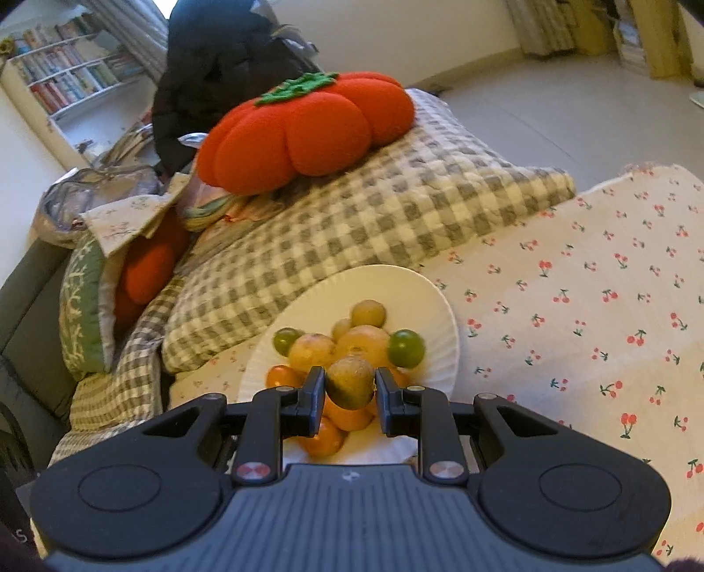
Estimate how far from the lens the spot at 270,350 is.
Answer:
32.4 cm
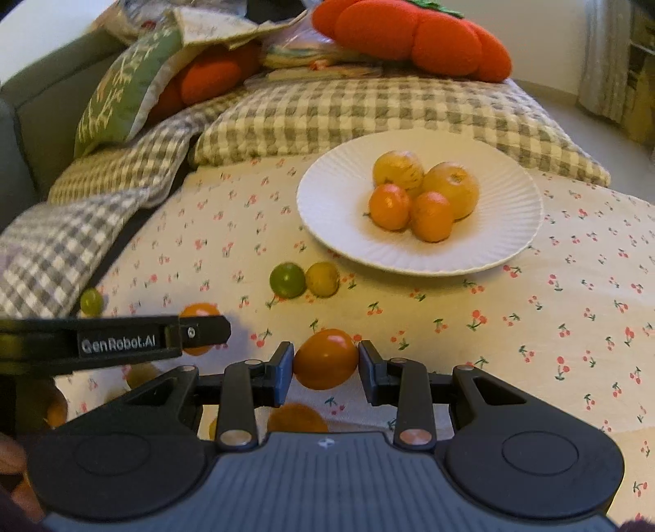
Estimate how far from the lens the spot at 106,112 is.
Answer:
38.6 cm
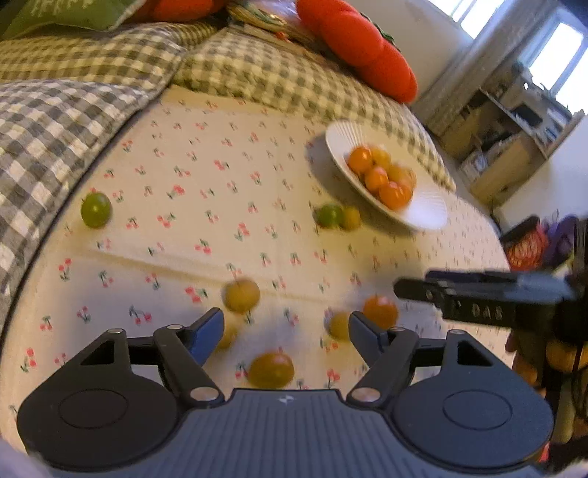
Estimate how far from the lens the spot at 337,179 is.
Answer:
35.8 cm
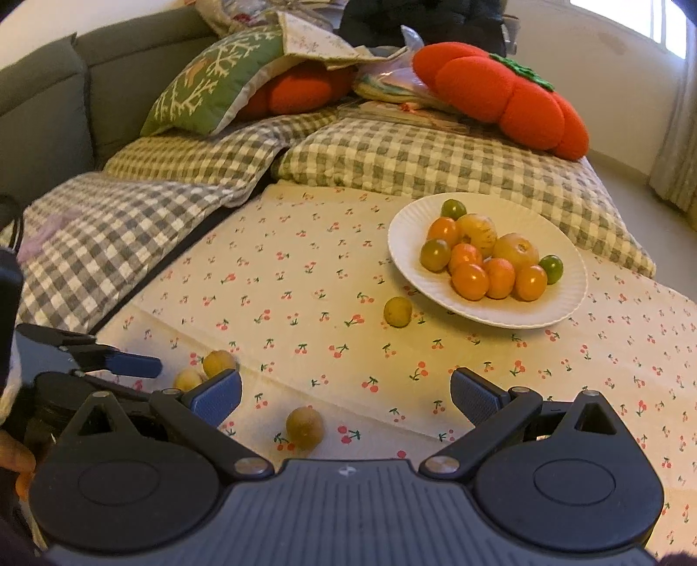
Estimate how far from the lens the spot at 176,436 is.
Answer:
6.8 cm
